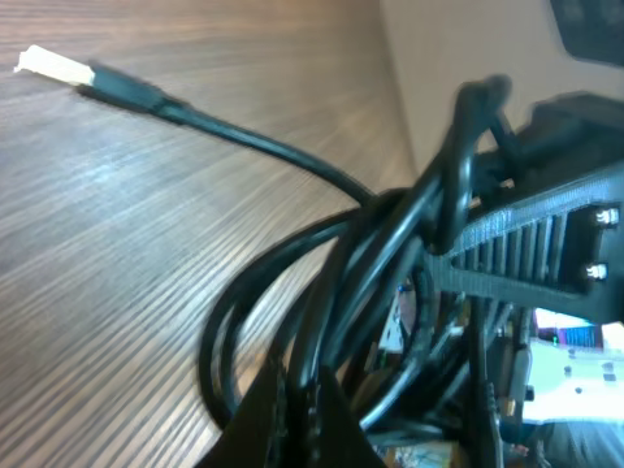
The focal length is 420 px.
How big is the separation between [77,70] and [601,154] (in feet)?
0.75

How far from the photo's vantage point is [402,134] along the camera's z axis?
2.647 feet

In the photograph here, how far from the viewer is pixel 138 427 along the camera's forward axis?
212 millimetres

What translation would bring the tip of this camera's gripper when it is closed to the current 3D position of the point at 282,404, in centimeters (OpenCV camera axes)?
(-0.1, -0.3, -1.8)

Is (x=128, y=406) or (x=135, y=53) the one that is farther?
(x=135, y=53)

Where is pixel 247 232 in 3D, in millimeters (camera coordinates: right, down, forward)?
(-50, -1, 322)

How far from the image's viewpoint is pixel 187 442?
0.24 m

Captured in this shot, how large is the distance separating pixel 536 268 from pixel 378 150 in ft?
1.79

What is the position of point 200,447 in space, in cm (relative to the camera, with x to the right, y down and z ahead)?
(-6.7, 12.8, 24.9)

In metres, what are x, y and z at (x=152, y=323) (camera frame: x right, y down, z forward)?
(-0.088, 0.049, 0.229)

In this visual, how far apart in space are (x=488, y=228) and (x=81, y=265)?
17.7 cm

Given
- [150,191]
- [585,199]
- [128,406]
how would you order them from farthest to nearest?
[150,191]
[128,406]
[585,199]

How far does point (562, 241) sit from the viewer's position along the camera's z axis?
0.14 metres

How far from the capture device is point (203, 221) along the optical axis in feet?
0.91

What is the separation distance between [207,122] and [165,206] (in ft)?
0.26

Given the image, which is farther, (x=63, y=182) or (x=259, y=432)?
(x=63, y=182)

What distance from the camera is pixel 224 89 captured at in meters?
0.32

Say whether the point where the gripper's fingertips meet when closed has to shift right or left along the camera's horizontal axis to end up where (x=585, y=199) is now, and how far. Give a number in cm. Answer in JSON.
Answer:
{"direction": "right", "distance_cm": 8.5}

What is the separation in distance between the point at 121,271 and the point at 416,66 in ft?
2.40

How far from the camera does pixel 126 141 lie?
23.1 cm

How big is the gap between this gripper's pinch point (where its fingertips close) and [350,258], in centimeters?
3.2

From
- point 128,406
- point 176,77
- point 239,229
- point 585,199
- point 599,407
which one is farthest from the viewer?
point 599,407

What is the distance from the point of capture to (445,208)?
0.357 feet

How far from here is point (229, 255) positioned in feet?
0.98

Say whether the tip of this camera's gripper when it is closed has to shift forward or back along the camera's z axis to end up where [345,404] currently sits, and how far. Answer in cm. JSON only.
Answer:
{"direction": "back", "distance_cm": 2.2}

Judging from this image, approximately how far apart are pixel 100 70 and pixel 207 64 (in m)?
0.10

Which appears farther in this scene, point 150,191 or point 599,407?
point 599,407
